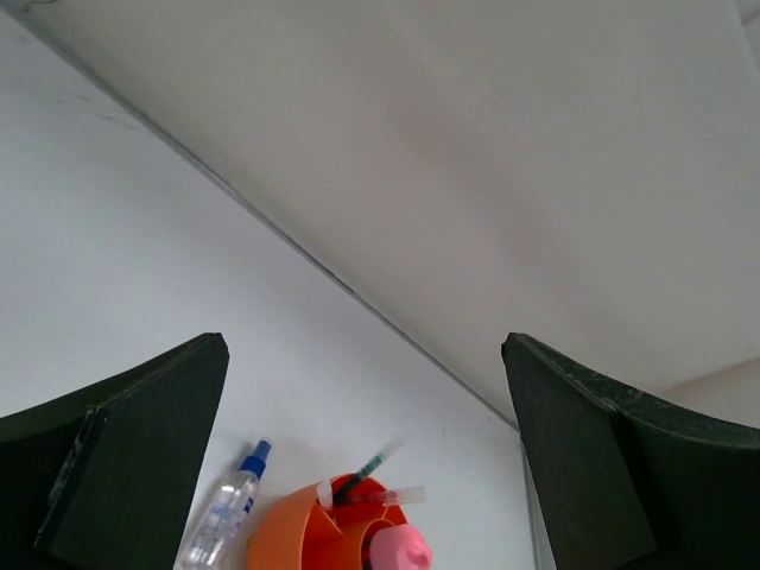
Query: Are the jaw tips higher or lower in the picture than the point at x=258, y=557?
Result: In the picture, the jaw tips appear higher than the point at x=258, y=557.
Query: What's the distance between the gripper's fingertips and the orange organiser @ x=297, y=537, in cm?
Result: From the end effector fingertips to the orange organiser it is 29.4 centimetres.
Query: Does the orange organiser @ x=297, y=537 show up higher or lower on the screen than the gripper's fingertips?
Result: In the image, the orange organiser @ x=297, y=537 appears lower than the gripper's fingertips.
